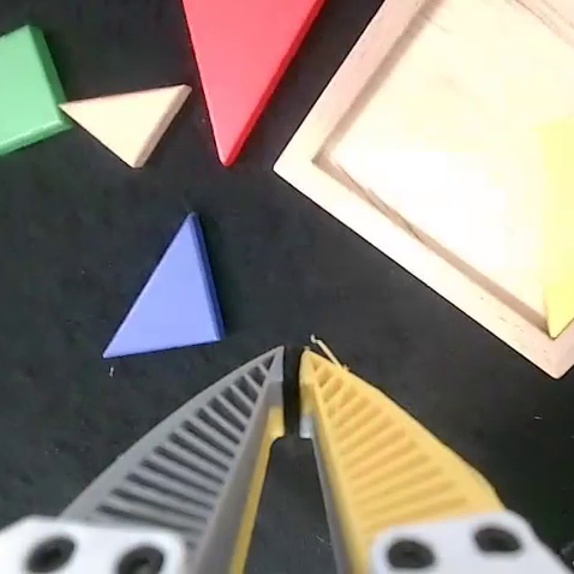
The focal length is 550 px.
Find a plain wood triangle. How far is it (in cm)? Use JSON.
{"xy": [129, 118], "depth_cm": 19.0}
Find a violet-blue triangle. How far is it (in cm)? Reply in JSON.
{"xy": [169, 299], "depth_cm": 20.1}
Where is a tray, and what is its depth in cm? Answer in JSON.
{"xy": [416, 255], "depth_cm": 18.3}
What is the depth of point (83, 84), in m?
0.198
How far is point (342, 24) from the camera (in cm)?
17.7
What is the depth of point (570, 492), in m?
0.196
